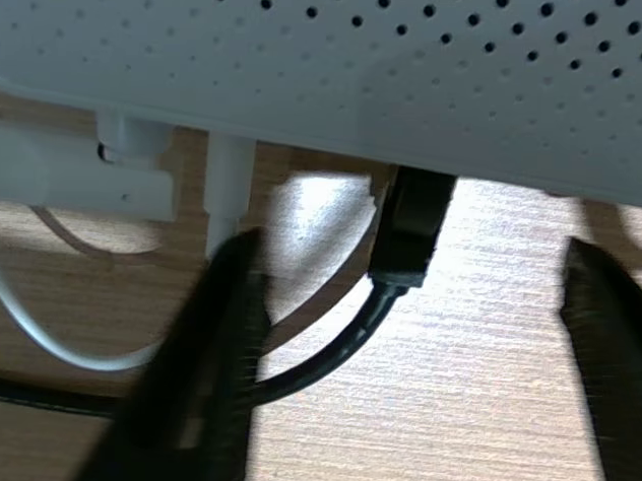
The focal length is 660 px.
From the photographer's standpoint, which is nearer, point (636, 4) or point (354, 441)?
point (636, 4)

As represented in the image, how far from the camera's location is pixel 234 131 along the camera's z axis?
10.2cm

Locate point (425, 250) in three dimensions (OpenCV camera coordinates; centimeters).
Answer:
(2.0, 0.2, 12.5)

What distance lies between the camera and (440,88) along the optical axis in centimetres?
9.5

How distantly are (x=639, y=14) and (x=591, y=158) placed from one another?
21 mm

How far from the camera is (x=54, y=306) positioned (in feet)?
0.533

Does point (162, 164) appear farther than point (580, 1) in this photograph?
Yes

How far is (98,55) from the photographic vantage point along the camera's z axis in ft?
0.318

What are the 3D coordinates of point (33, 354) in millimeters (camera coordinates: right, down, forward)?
(-73, 29, 170)

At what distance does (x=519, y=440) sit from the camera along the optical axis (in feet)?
0.571

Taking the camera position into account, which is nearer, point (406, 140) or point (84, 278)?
point (406, 140)

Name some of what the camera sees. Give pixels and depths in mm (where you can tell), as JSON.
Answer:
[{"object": "ethernet cable", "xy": [319, 356]}, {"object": "dark connector", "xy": [410, 223], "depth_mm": 123}]

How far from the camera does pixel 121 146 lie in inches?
4.46

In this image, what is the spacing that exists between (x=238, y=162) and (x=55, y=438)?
0.115 metres

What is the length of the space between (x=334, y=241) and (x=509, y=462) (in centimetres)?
8.4

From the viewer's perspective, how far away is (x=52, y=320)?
0.164 meters

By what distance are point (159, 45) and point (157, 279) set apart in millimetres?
73

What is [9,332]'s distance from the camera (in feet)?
0.549
